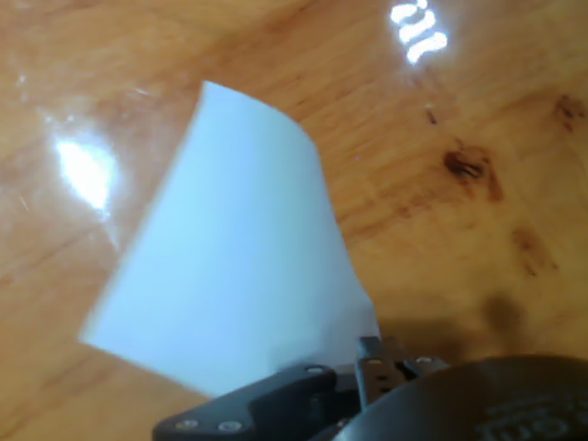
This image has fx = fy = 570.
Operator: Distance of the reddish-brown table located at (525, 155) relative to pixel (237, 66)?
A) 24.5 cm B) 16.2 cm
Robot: A)
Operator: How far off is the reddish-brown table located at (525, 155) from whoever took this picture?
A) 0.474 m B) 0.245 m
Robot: A)
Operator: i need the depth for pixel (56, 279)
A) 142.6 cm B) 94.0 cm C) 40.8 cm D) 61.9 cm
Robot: C)
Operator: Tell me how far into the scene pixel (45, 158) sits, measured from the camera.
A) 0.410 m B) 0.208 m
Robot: A)
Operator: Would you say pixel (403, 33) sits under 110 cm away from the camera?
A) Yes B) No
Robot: A)
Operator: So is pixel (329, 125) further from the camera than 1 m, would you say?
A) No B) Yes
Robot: A)
